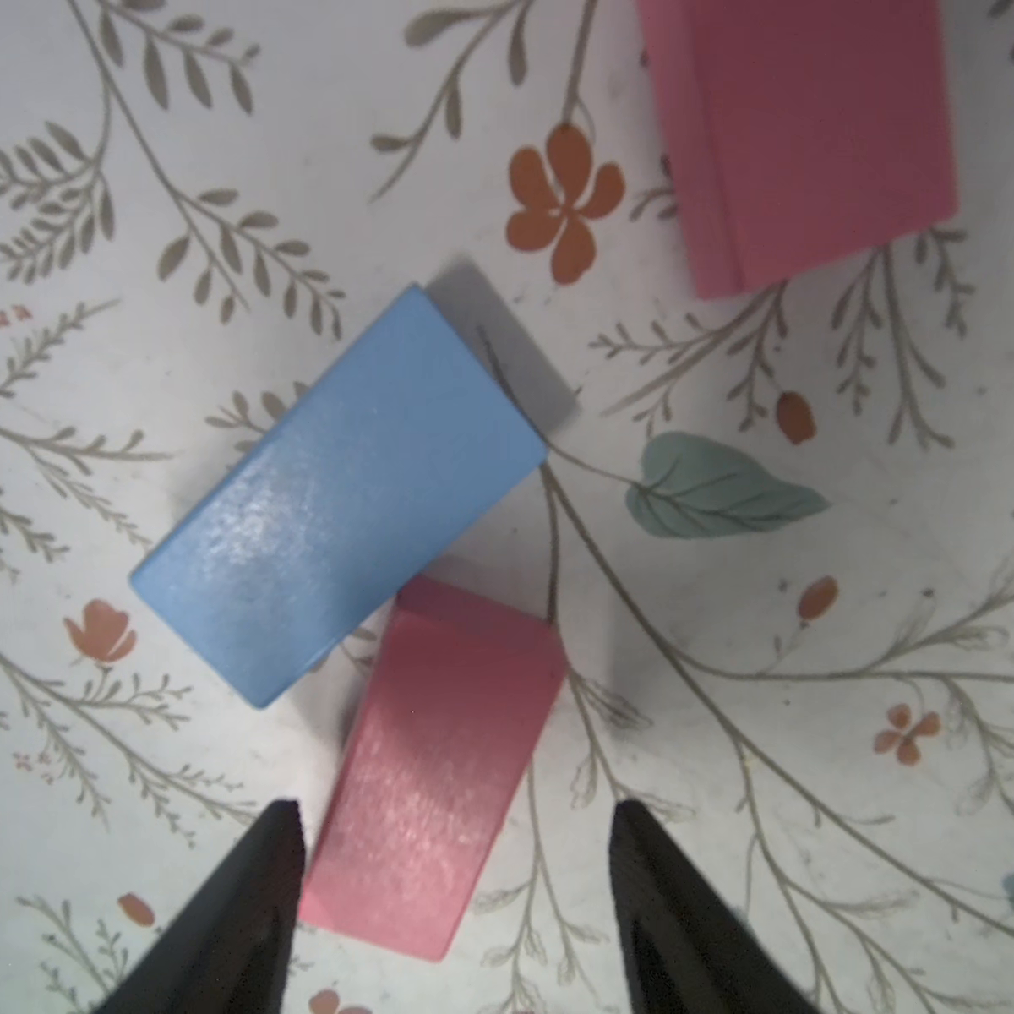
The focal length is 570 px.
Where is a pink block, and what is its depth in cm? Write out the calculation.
Position in the image: (433, 771)
Endpoints: (374, 944), (493, 602)
Size in pixels = √((493 − 374)² + (944 − 602)²) = 362 px
Actual size ≈ 6.1 cm
Distance from the camera = focal length × actual size / size in pixels = 570 × 6.1 / 362 = 9.6 cm
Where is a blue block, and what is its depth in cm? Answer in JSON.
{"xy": [339, 493], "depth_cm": 8.1}
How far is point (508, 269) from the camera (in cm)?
8.8
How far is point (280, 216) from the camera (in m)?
0.086
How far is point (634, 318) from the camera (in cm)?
8.9
